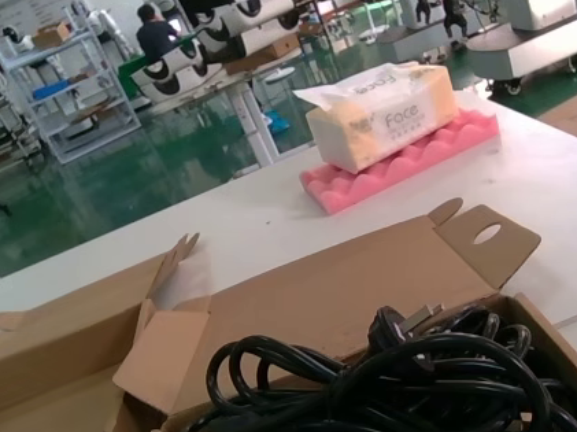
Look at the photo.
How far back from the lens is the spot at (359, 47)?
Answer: around 4.53 metres
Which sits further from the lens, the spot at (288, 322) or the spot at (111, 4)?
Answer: the spot at (111, 4)
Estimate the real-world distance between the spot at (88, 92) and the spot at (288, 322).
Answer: around 5.41 metres
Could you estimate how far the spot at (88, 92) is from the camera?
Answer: around 5.32 metres
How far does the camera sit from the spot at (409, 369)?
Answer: around 0.24 metres
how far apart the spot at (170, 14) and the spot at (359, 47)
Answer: around 1.83 metres
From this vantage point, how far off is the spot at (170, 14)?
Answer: around 5.11 metres
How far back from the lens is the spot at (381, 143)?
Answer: around 0.61 metres
